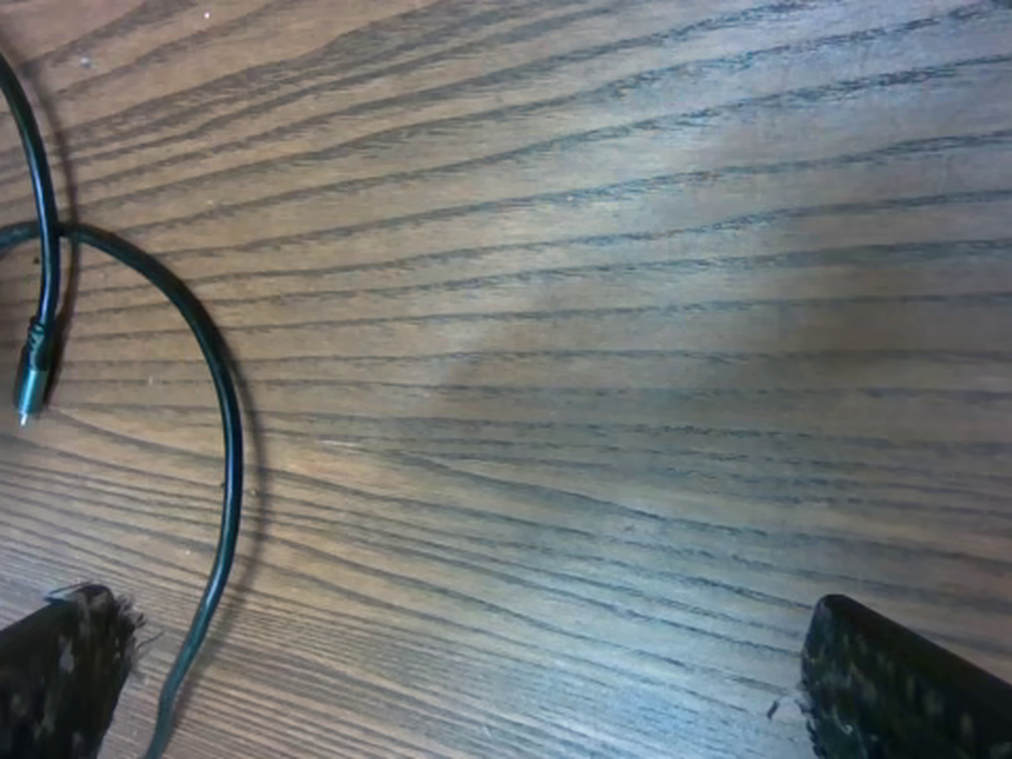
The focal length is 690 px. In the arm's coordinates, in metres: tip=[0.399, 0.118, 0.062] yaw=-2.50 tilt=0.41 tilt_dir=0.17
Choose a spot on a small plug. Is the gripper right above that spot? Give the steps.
Small plug: pixel (34, 359)
Going straight down, the gripper lands at: (588, 458)
Gap right in the picture ≈ -0.180 m
Gap up in the picture ≈ 0.008 m
Picture right, in the arm's axes = (cos(yaw), sin(yaw)) = (cos(-2.50), sin(-2.50)) = (-0.801, -0.598)
Picture up, in the arm's axes = (-sin(yaw), cos(yaw)) = (0.598, -0.801)
Move = gap right * picture right + gap up * picture up = -0.180 * (-0.801, -0.598) + 0.008 * (0.598, -0.801) = (0.149, 0.101) m
Goal = tip + move = (0.399, 0.118) + (0.149, 0.101) = (0.548, 0.219) m
Distance to move = sqrt(0.149^2 + 0.101^2) = 0.180 m
Lined up (within 0.02 m)? 0.180 >= 0.02, so no
